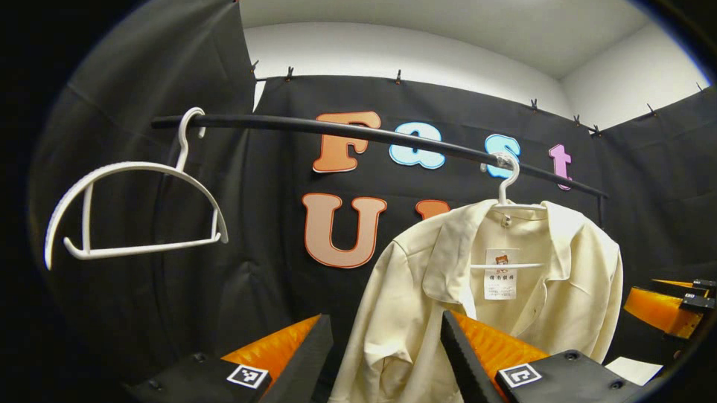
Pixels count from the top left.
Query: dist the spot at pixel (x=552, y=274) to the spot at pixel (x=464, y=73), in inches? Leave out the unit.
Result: 92.1
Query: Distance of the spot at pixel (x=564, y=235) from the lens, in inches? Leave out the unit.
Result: 8.5
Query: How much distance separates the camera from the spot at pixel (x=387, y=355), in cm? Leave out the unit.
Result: 29.2
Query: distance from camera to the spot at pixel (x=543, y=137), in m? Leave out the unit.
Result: 0.967
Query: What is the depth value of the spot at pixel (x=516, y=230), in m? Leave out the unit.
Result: 0.306
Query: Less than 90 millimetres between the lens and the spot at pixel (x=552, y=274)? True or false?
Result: False
